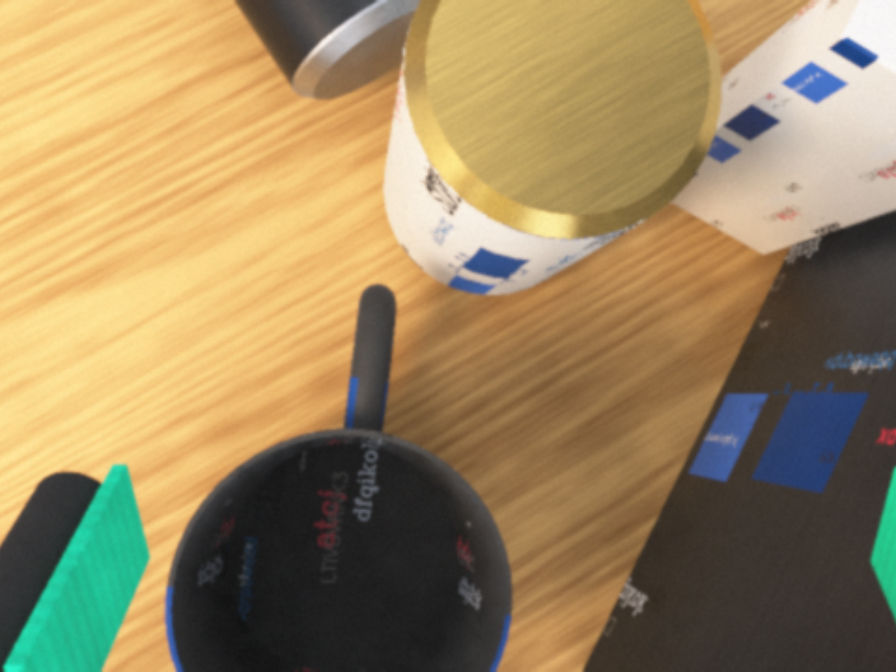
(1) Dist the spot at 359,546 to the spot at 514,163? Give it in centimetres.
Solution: 15.1
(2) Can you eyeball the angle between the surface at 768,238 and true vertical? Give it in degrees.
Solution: 0
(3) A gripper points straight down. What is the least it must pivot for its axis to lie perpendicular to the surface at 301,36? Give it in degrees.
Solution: 46
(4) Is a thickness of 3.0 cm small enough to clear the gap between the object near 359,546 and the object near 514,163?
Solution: nope
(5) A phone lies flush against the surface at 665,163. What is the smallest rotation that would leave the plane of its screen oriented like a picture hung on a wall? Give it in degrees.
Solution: 89
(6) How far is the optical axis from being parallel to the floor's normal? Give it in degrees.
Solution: 7
